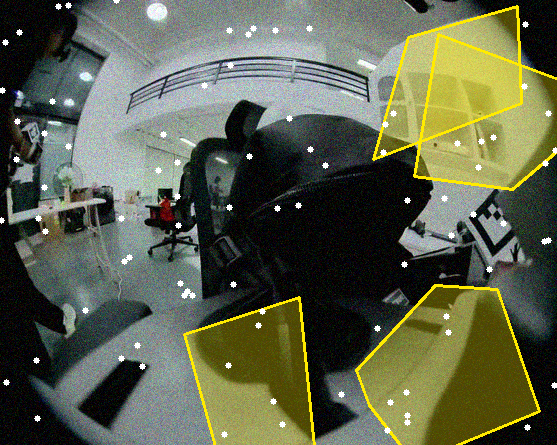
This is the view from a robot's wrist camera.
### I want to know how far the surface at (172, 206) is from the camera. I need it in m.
About 1.23 m

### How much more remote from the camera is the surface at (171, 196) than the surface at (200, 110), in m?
About 1.87 m

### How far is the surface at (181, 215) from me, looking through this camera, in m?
About 1.28 m

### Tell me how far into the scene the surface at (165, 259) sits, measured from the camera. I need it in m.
About 1.27 m

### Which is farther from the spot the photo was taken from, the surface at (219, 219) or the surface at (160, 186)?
The surface at (160, 186)

